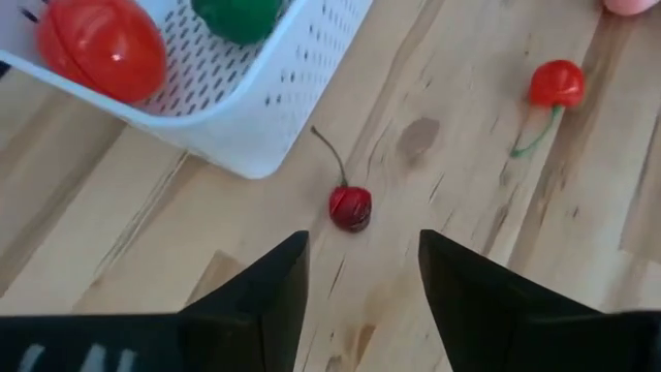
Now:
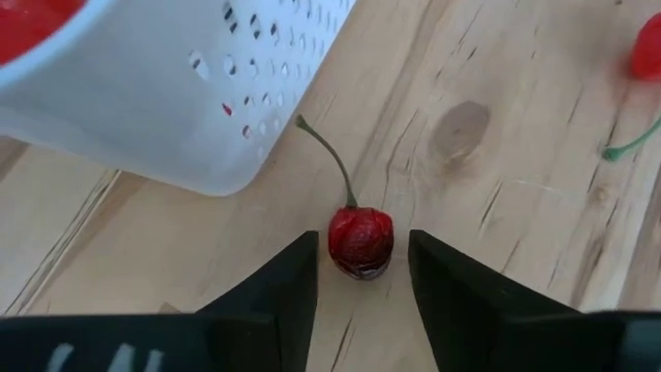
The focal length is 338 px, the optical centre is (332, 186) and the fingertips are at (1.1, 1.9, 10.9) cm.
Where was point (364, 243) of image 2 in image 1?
[352, 209]
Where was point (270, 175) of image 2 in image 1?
[289, 164]
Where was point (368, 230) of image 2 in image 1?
[355, 201]
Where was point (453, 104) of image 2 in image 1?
[414, 119]
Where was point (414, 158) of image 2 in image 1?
[387, 155]
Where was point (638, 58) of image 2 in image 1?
[533, 90]
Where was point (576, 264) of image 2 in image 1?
[489, 226]
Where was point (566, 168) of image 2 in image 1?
[486, 163]
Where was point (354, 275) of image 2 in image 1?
[346, 229]
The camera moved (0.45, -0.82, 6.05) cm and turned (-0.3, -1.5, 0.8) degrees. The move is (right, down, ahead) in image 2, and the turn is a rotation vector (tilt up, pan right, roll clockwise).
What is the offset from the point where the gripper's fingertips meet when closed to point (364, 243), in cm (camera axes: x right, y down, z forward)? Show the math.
Same point in image 1: (352, 209)
Lens distortion: small
Corrected for the turn = (352, 209) rotated by (0.3, 1.5, -0.8) degrees = (361, 207)
Shift in y = 207 - 243 = -36 px
Pixels from centre = 207 - 186 = 21 px
Depth = (focal length * move down - pixels from centre * move ahead) / shift = (338 * (-0.82) - 21 * 6.05) / (-36) = (-277.16 - 127.05) / (-36) = -404.21 / (-36) = 11.2 cm
Right of the camera = (x - centre x) * depth / focal length = (364 - 332) * 11.2 / 338 = 1.1 cm
Down from the camera = (y - centre y) * depth / focal length = (243 - 186) * 11.2 / 338 = 1.9 cm
Offset = (right, down, depth) - fingertips = (1.1, 1.9, 11.2) - (1.1, 1.9, 10.9) = (0.0, 0.0, 0.3) cm
Would the fingertips close on that exact spot? yes
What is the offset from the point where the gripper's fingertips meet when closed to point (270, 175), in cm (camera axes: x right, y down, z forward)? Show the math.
Same point in image 1: (289, 164)
Lens distortion: small
Corrected for the turn = (289, 164) rotated by (0.3, 1.5, -0.8) degrees = (298, 163)
Shift in x = 298 - 270 = 28 px
Pixels from centre = 298 - 332 = -34 px
Depth = (focal length * move right - pixels from centre * move ahead) / shift = (338 * 0.45 - (-34) * 6.05) / 28 = (152.1 - (-205.7)) / 28 = 357.8 / 28 = 12.8 cm
Right of the camera = (x - centre x) * depth / focal length = (270 - 332) * 12.8 / 338 = -2.3 cm
Down from the camera = (y - centre y) * depth / focal length = (175 - 186) * 12.8 / 338 = -0.4 cm
Offset = (right, down, depth) - fingertips = (-2.3, -0.4, 12.8) - (1.1, 1.9, 10.9) = (-3.4, -2.3, 1.9) cm
Would the fingertips close on that exact spot? no
